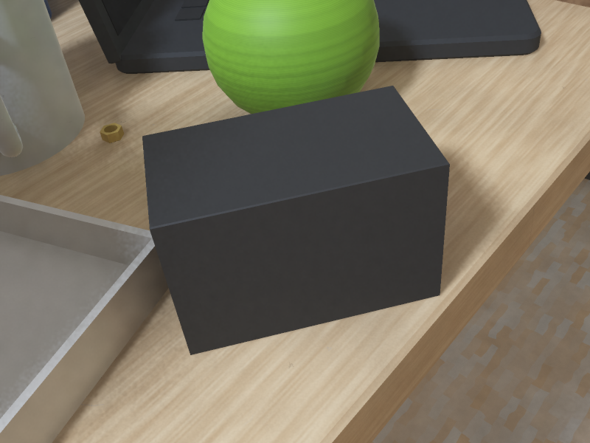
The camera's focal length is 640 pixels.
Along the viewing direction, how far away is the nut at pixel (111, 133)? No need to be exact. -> about 32cm
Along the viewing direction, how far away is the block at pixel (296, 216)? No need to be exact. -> about 19cm
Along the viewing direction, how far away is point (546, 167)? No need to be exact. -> about 27cm
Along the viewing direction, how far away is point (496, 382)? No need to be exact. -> about 115cm
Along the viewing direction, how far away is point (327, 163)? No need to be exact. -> about 19cm
